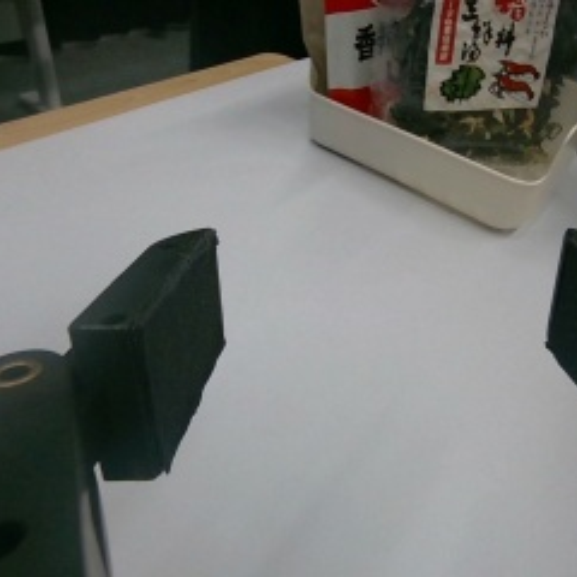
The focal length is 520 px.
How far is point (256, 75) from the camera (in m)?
0.594
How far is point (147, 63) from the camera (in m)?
2.234
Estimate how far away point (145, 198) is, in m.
0.377
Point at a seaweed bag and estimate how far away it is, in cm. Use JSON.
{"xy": [453, 66], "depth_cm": 39.2}
